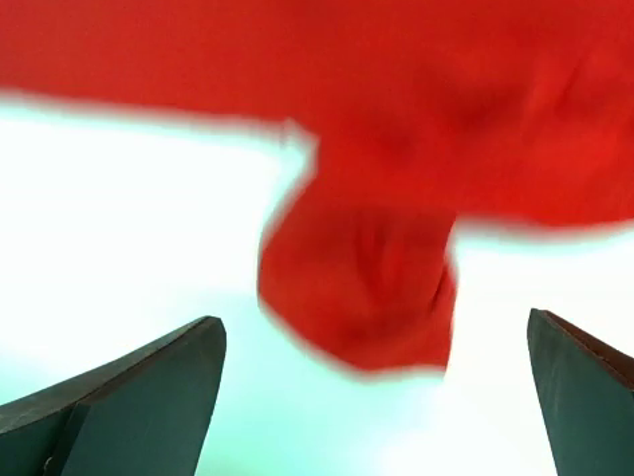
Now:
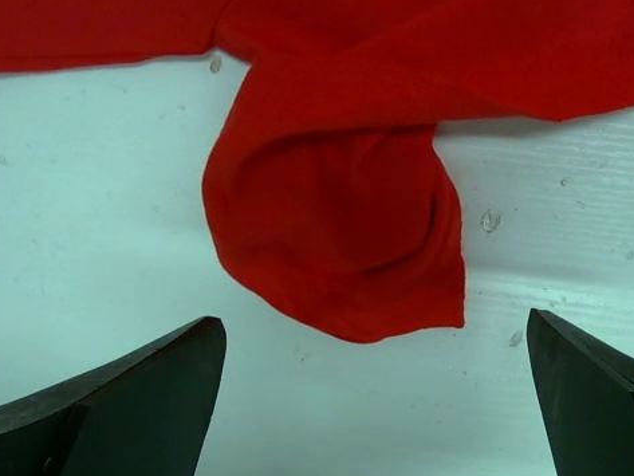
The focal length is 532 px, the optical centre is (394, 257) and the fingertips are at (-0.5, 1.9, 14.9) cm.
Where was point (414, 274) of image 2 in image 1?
[417, 325]
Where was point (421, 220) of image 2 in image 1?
[430, 286]
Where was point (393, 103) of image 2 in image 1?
[427, 196]
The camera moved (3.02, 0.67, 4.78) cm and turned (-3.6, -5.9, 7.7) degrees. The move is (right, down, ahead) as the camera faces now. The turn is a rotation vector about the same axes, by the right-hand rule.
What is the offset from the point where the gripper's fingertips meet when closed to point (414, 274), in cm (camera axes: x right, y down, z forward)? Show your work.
In image 1: (417, 325)
Lens distortion: small
With the camera's turn undone = (417, 325) rotated by (3.6, 5.9, -7.7) degrees = (479, 284)
Parallax in x = 479 - 414 = 65 px
Pixels from centre = 479 - 394 = 85 px
Depth = (focal length * move right - pixels from centre * move ahead) / parallax = (532 * 3.02 - 85 * 4.78) / 65 = (1606.64 - 406.3) / 65 = 1200.34 / 65 = 18.5 cm
Right of the camera = (x - centre x) * depth / focal length = (414 - 394) * 18.5 / 532 = 0.7 cm
Down from the camera = (y - centre y) * depth / focal length = (274 - 257) * 18.5 / 532 = 0.6 cm
Offset = (right, down, depth) - fingertips = (0.7, 0.6, 18.5) - (-0.5, 1.9, 14.9) = (1.2, -1.3, 3.6) cm
Between the fingers? no
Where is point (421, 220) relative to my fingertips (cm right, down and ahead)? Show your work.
In image 1: (430, 286)
Lens distortion: small
With the camera's turn undone = (430, 286) rotated by (3.6, 5.9, -7.7) degrees = (487, 244)
Parallax in x = 487 - 421 = 66 px
Pixels from centre = 487 - 394 = 93 px
Depth = (focal length * move right - pixels from centre * move ahead) / parallax = (532 * 3.02 - 93 * 4.78) / 66 = (1606.64 - 444.54) / 66 = 1162.1 / 66 = 17.6 cm
Right of the camera = (x - centre x) * depth / focal length = (421 - 394) * 17.6 / 532 = 0.9 cm
Down from the camera = (y - centre y) * depth / focal length = (220 - 257) * 17.6 / 532 = -1.2 cm
Offset = (right, down, depth) - fingertips = (0.9, -1.2, 17.6) - (-0.5, 1.9, 14.9) = (1.4, -3.1, 2.7) cm
Between the fingers? no
